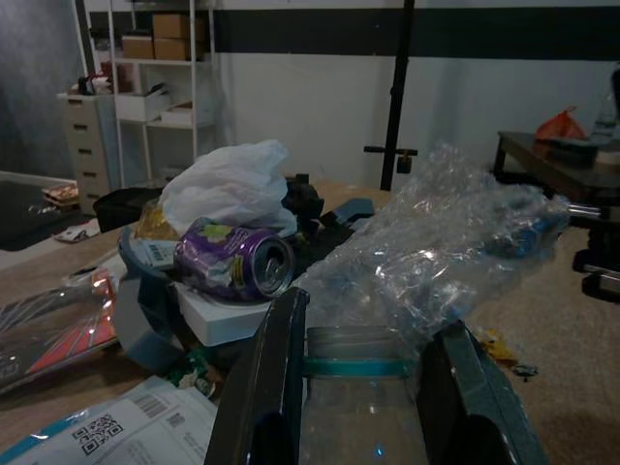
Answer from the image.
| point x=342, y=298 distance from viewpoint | 10.3 cm |
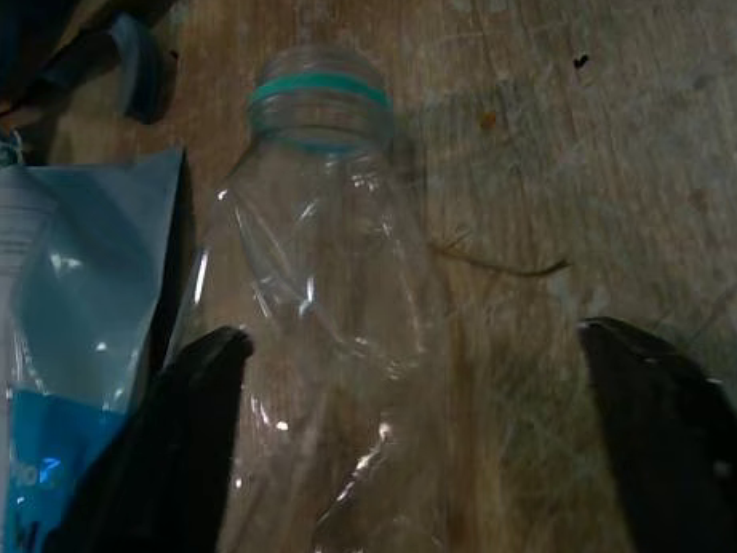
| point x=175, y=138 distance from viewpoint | 21.6 cm |
